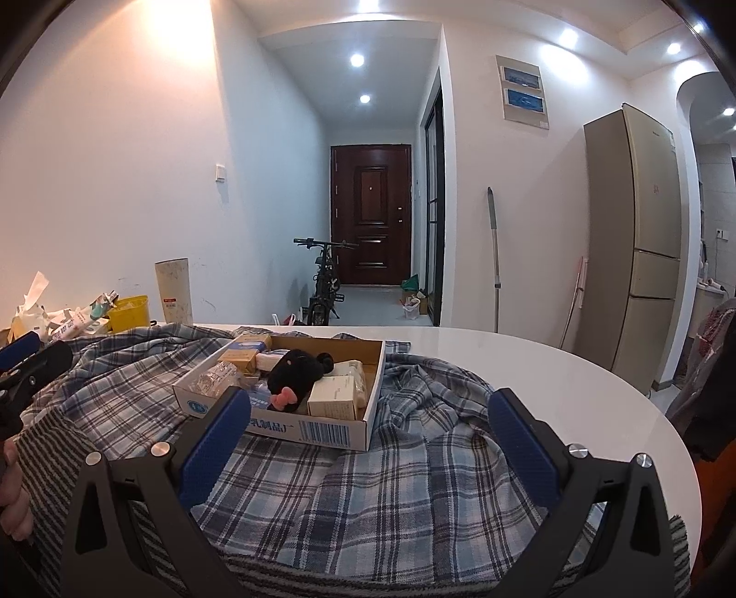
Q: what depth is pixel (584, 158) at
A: The depth is 123.4 cm.
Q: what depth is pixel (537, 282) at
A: The depth is 149.1 cm.
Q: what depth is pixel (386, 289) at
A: The depth is 412.7 cm.
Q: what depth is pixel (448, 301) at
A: The depth is 170.2 cm.
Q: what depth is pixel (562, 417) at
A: The depth is 27.8 cm.
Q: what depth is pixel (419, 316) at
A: The depth is 296.8 cm.
